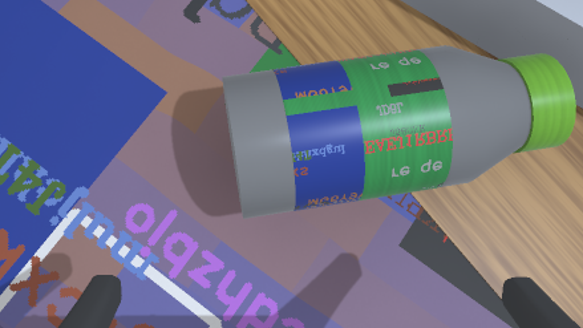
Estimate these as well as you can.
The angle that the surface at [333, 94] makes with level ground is 16 deg.
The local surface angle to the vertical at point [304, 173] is 51 deg.
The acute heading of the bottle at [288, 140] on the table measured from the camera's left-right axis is 10 deg.
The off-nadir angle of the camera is 12 deg.
